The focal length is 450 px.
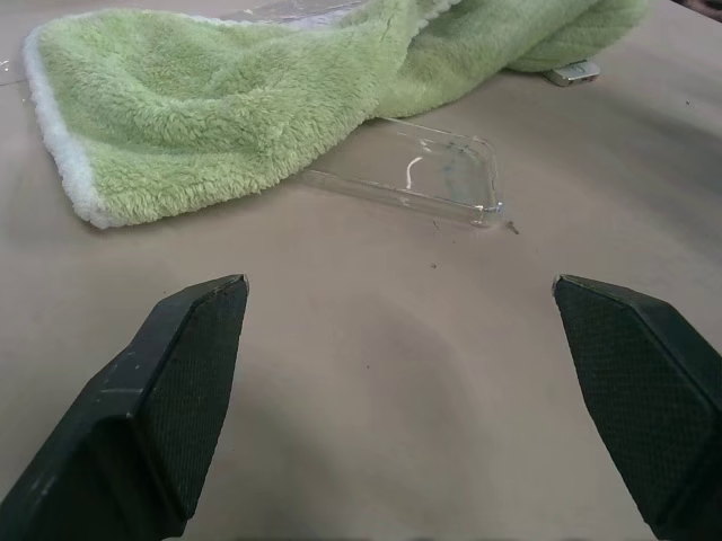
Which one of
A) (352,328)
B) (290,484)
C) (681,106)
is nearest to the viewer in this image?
(290,484)

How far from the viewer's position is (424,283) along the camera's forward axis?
0.157m

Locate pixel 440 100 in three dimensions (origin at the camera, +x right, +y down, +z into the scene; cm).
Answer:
(4.3, -9.2, 23.9)

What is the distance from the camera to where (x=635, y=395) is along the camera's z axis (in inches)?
2.82

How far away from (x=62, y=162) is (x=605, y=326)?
16.5 centimetres

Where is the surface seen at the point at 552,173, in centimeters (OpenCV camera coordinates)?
(9.4, -4.9, 21.7)

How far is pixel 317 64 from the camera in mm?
171

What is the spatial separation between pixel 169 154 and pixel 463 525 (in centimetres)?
14.3

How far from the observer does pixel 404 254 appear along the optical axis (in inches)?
6.54

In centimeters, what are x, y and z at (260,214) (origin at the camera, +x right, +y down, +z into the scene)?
(-3.5, -2.0, 15.7)

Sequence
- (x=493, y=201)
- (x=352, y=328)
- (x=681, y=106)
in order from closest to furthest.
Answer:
(x=352, y=328)
(x=493, y=201)
(x=681, y=106)

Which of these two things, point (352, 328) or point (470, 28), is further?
point (470, 28)

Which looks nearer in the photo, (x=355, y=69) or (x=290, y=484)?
(x=290, y=484)

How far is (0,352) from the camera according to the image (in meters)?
0.113

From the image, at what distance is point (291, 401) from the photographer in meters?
0.119

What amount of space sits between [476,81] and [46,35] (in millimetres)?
205

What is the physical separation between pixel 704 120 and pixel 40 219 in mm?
383

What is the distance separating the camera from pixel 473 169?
0.210 meters

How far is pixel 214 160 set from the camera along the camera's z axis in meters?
0.150

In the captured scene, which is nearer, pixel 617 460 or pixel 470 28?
pixel 617 460

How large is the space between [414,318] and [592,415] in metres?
0.066

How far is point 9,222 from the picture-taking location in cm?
13.6

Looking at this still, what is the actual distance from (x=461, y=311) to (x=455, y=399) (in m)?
0.034
